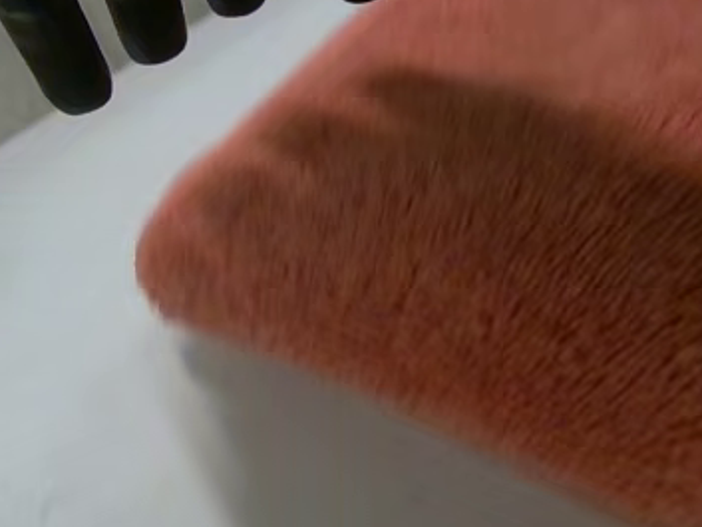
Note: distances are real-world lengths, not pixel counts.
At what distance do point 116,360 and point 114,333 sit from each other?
1.8cm

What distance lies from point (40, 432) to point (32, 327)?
7.7 cm

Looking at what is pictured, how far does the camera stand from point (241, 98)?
0.428m

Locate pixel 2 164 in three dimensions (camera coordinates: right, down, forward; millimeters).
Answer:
(-258, -74, 586)

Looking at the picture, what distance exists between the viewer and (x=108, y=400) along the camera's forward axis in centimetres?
24.6

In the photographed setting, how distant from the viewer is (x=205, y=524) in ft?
0.618

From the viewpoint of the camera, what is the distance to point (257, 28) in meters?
0.555

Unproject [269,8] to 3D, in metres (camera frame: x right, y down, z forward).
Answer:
(-0.061, -0.192, 0.590)

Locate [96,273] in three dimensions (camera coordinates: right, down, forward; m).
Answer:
(-0.105, 0.004, 0.326)

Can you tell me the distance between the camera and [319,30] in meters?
0.470

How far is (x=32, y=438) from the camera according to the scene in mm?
247

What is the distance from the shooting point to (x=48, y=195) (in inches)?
17.70

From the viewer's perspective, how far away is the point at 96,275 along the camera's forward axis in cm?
32.4

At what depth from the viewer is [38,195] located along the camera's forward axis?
461 millimetres
